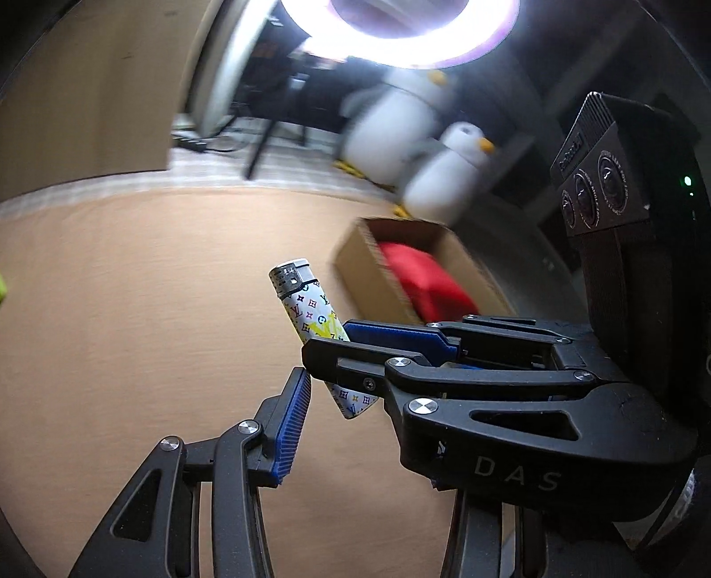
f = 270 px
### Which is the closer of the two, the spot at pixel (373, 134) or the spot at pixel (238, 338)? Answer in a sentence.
The spot at pixel (238, 338) is closer to the camera.

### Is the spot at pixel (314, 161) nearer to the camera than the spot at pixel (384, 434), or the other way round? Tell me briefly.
Closer: the spot at pixel (384, 434)

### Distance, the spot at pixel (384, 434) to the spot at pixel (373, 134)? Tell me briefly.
Close to 43.5 cm.

